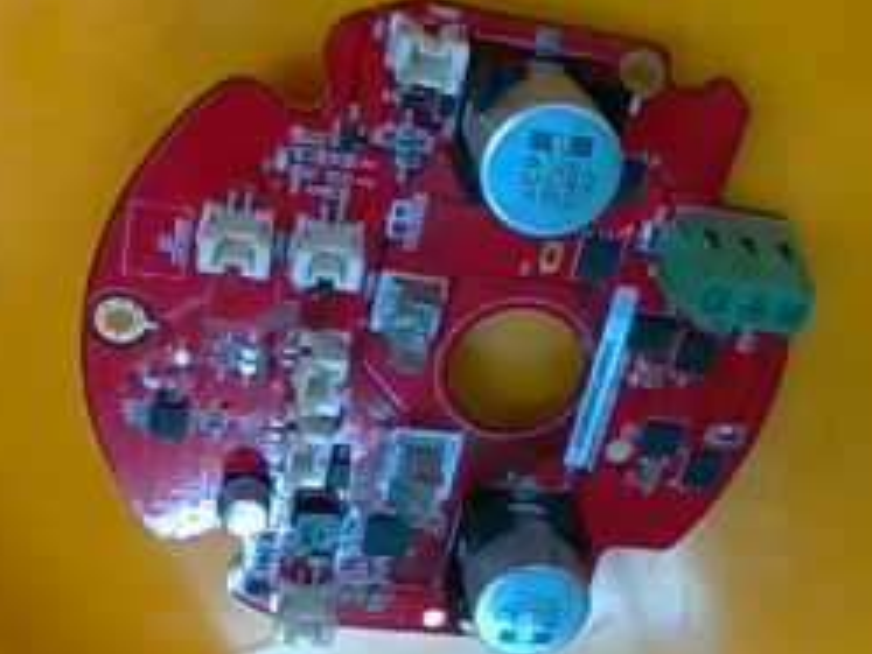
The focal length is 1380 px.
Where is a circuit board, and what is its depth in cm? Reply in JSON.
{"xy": [278, 330], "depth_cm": 16.9}
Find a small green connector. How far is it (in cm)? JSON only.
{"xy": [712, 267], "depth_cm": 16.5}
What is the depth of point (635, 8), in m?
0.165
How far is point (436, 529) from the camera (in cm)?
18.8
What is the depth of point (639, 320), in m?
0.178
